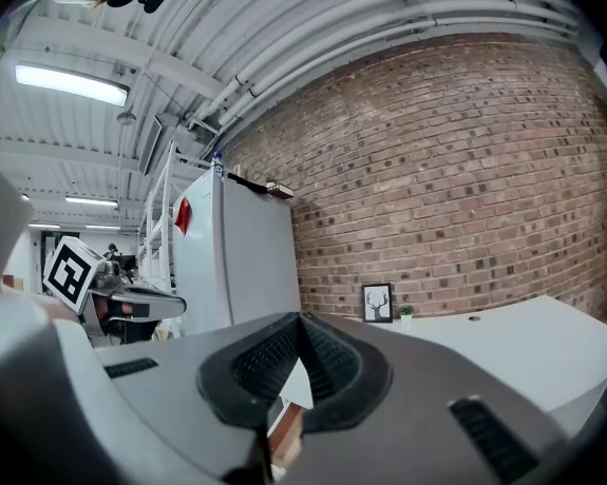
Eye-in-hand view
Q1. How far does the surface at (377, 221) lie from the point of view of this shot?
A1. 796 mm.

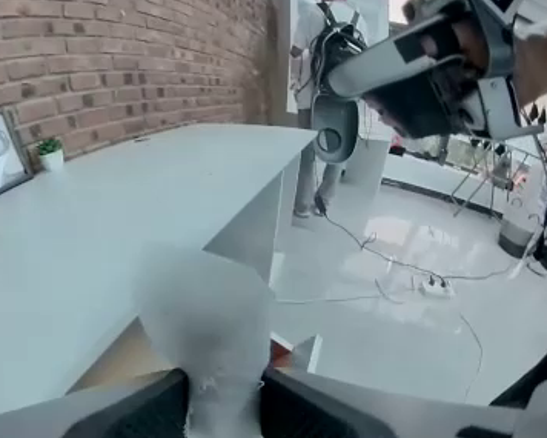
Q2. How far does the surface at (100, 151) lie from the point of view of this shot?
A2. 605 mm.

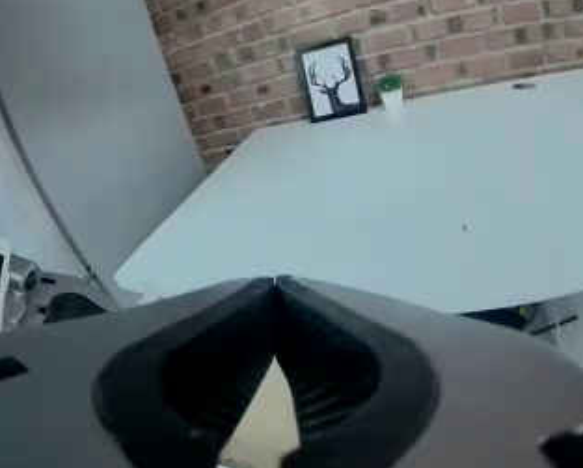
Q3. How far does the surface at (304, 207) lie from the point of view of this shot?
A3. 414 mm.

